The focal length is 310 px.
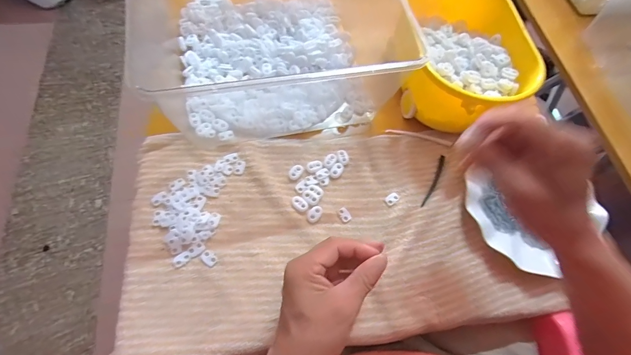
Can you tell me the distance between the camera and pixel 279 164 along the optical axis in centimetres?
41.9

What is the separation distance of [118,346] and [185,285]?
7.8 cm

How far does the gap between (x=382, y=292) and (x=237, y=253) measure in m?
0.172

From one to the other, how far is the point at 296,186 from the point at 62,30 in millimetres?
1297

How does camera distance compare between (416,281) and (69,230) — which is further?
(69,230)

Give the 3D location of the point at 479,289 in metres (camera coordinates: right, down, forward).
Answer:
(0.196, 0.133, 0.369)

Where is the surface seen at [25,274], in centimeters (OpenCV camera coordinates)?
(-72.5, 24.3, 79.2)

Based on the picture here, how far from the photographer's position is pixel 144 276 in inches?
13.57

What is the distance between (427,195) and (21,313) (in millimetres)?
940

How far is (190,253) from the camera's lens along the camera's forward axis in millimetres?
357

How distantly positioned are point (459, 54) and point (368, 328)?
0.383 m

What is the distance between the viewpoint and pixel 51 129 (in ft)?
3.126

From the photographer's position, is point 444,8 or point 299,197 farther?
point 444,8

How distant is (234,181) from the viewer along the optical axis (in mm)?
400

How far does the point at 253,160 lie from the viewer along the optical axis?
40.5 cm

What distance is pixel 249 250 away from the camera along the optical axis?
365 millimetres

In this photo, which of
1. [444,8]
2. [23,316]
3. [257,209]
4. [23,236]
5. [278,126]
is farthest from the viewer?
[23,236]

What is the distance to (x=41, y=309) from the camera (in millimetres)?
745

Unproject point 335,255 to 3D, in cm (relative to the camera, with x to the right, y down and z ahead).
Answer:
(1.8, 7.0, 27.8)

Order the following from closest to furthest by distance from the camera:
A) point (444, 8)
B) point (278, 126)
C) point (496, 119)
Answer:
point (496, 119) → point (278, 126) → point (444, 8)

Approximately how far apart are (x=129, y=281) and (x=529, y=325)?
0.490 meters

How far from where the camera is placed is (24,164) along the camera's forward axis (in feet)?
2.951

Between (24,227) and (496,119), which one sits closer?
(496,119)
